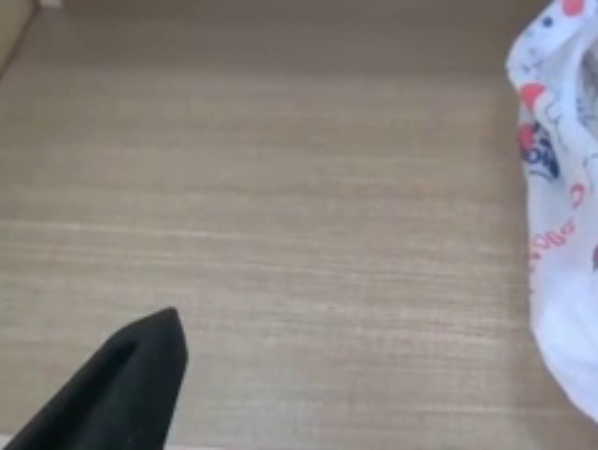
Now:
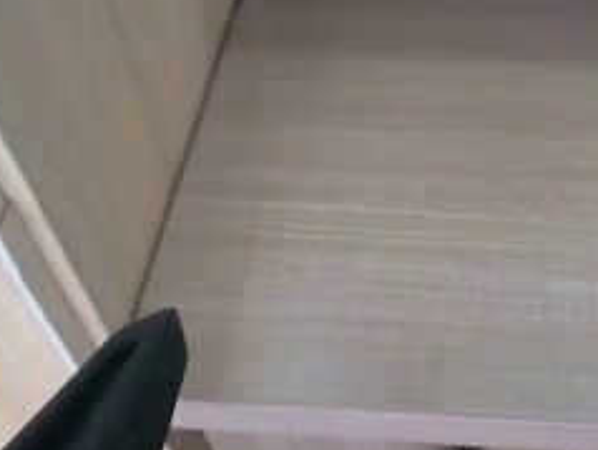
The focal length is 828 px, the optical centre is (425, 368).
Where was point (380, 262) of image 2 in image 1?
[121, 284]
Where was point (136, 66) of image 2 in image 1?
out of view
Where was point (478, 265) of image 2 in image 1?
[221, 286]
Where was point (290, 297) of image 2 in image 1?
[21, 321]
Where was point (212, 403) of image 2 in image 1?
out of view
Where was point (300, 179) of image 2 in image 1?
[57, 198]
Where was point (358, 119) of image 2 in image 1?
[130, 135]
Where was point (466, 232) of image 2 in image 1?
[216, 252]
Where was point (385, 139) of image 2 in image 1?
[154, 156]
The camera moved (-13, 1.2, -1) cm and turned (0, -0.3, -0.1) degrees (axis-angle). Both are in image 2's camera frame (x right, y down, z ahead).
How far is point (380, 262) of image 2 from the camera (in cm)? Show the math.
Match in image 1: (121, 284)
Lens distortion: small
Without the rotation = (121, 284) rotated by (0, 0.3, 0.1) degrees = (126, 284)
Disparity in x = 126 - 380 = -254 px
Pixels from centre = 126 - 425 = -299 px
Depth = (focal length * move right - pixels from centre * move ahead) / disparity = (828 * (-13) - (-299) * (-1)) / (-254) = (-10764 - 299) / (-254) = -11063 / (-254) = 43.6 cm
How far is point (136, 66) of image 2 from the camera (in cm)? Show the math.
Match in image 1: out of view, so can't triangulate
Depth by eye ≈ 40.0 cm
